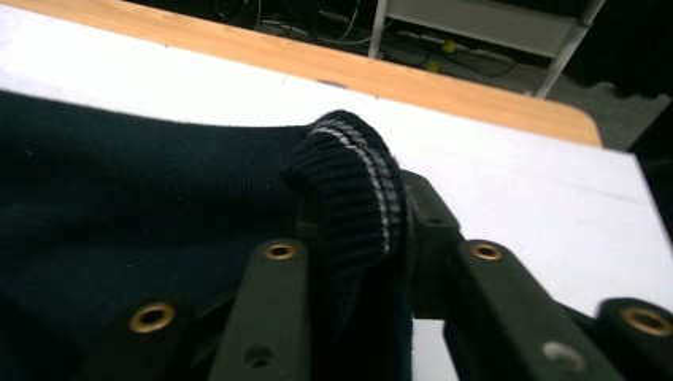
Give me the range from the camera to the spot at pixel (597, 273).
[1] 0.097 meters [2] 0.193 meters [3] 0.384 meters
2
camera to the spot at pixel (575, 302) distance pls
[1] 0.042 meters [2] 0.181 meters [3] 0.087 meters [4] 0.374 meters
2
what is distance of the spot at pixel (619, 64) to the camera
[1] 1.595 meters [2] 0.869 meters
1
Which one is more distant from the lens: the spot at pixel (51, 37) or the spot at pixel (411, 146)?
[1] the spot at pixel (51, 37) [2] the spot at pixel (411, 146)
1
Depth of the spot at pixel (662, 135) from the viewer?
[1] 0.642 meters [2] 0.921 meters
2
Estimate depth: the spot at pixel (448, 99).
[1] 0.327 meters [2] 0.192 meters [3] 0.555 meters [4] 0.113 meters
1
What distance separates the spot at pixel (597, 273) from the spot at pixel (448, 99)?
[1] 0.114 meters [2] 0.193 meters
2
